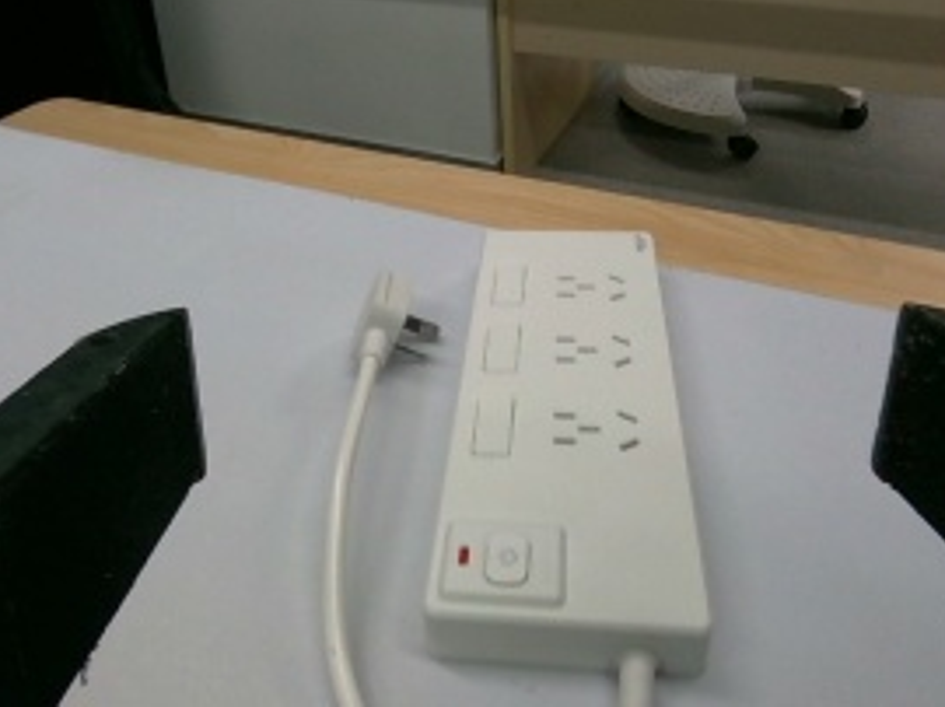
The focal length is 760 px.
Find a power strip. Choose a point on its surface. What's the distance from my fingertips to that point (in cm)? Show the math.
Where the fingertips would meet: pixel (531, 330), depth ≈ 11.2 cm
Power strip: pixel (568, 565), depth ≈ 23.6 cm
Forward = object depth - fingertip depth = 23.6 - 11.2 = 12.4 cm
Right of the fingertips ≈ 2.1 cm
Down from the fingertips ≈ 8.0 cm
Straight-line distance = √(forward² + right² + down²) = √(12.4² + 2.1² + 8.0²) = 14.9 cm
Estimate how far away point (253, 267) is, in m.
0.421
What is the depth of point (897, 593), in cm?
24.9
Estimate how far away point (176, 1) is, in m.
1.763
